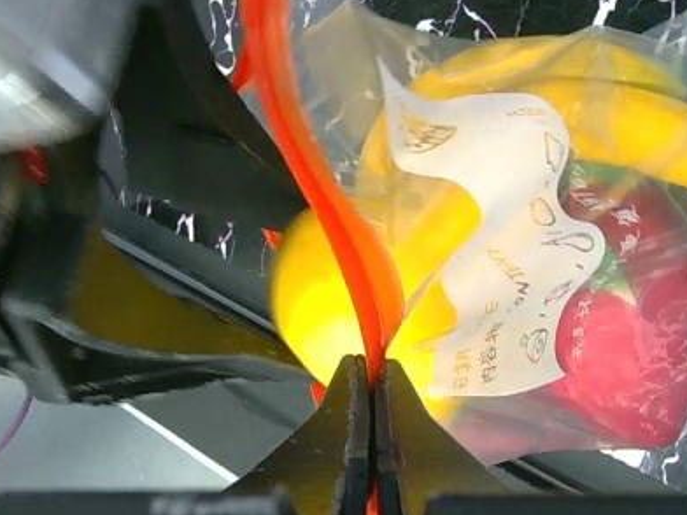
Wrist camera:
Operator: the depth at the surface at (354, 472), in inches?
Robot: 3.3 in.
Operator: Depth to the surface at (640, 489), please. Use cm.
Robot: 38.7 cm.
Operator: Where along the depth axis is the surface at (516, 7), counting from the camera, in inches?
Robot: 15.4 in.
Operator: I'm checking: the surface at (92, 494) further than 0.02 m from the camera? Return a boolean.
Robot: True
